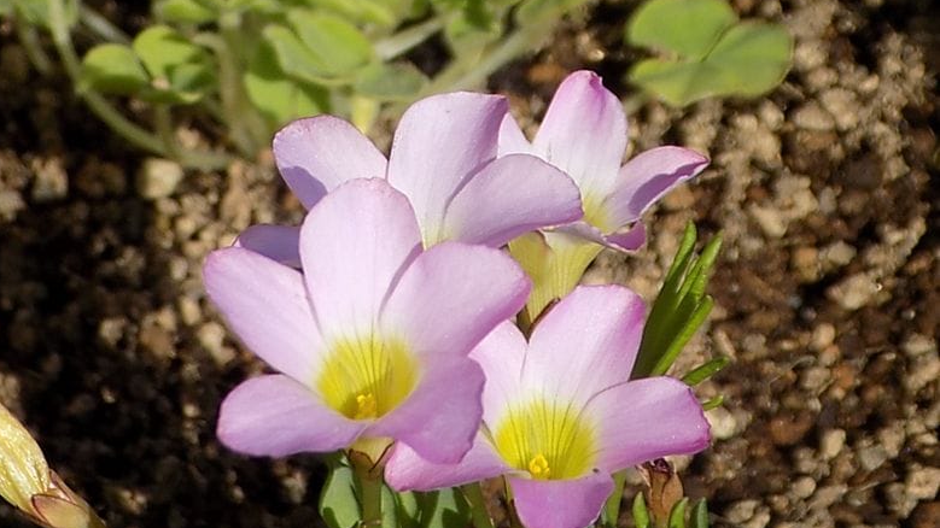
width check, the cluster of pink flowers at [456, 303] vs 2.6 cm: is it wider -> Yes
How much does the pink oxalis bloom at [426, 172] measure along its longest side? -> ~2.8 cm
